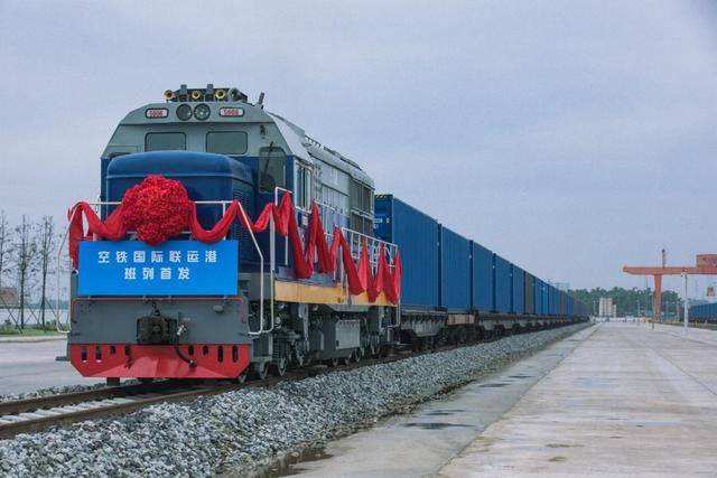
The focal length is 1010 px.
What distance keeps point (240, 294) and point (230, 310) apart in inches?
10.1

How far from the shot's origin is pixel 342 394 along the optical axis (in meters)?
14.6

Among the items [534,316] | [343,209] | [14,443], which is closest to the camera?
[14,443]

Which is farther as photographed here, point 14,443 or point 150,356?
point 150,356

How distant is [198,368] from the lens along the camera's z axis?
1256cm

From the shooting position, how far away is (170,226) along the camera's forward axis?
12703 millimetres

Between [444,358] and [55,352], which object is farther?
[55,352]

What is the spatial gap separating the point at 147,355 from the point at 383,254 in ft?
27.5

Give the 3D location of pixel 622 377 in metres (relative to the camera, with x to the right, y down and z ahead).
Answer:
(5.56, 2.93, 21.23)

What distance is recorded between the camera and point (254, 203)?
1448cm

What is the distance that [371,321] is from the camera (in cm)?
1998

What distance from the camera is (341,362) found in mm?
19531

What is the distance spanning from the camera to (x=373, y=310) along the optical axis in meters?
19.9

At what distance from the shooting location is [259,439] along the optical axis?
10508 millimetres

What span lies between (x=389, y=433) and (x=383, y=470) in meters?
2.68

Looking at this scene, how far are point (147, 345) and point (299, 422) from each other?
230 centimetres

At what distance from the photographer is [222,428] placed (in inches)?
408

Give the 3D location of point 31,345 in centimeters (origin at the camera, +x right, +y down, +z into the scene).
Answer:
(-1307, 426, 4031)

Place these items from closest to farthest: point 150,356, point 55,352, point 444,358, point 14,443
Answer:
point 14,443, point 150,356, point 444,358, point 55,352

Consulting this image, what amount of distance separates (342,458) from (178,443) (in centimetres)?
164

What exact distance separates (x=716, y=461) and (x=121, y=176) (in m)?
8.43

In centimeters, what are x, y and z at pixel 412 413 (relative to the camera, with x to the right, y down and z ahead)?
(76, 245, 1409)
